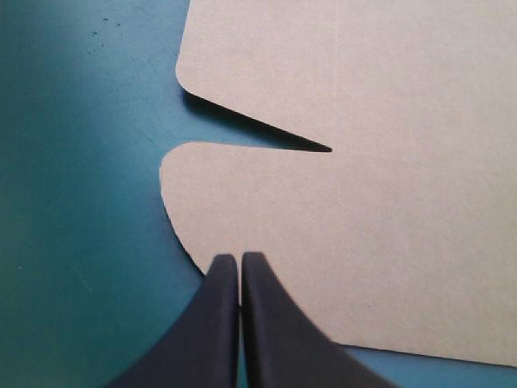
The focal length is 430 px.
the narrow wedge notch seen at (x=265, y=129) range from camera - 10.0 inches.
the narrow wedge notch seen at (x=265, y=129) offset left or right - 0.7 inches to the right.
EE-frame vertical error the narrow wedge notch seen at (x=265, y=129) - 0.2 inches up.
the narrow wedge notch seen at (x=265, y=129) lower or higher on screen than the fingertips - Higher.
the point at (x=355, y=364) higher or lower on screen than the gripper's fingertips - Lower.
